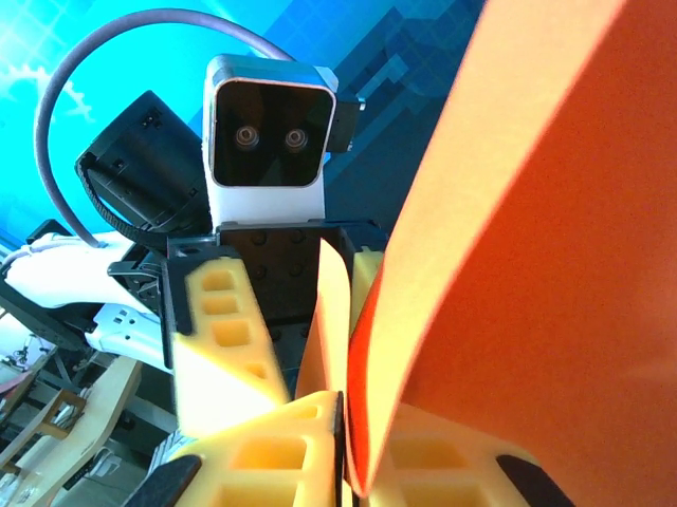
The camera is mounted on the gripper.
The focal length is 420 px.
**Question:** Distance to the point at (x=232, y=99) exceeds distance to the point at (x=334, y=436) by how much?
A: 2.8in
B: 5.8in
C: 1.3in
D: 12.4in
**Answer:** A

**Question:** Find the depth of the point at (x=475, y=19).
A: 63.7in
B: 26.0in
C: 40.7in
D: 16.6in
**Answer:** B

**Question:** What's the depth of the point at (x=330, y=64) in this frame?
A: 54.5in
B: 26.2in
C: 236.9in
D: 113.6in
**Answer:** B

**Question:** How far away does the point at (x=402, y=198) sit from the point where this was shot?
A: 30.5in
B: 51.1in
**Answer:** A

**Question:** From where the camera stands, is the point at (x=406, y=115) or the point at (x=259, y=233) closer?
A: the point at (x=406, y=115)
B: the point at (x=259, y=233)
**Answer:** B

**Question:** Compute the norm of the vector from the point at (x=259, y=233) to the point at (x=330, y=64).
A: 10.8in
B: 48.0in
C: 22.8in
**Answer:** C

